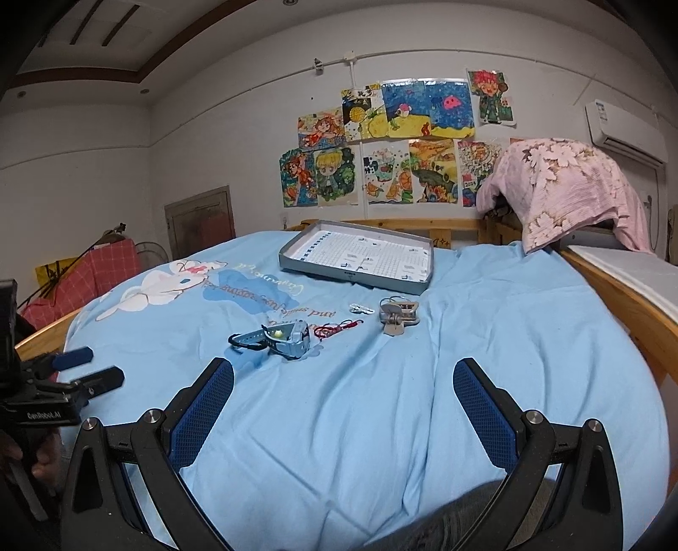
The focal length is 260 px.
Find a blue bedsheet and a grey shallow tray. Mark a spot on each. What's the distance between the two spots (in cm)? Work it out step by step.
Blue bedsheet: at (330, 448), depth ≈ 19.0 cm
Grey shallow tray: at (373, 257), depth ≈ 66.7 cm
Offset across the image ≈ 23.0 cm
Depth offset = 66.7 - 19.0 = 47.7 cm
Straight-line distance = √(offset across the image² + depth offset²) = √(23.0² + 47.7²) = 53.0 cm
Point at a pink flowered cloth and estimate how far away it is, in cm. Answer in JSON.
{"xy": [537, 169], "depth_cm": 52.9}
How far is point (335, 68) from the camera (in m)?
1.206
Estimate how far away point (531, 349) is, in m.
0.246
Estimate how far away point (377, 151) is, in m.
1.331
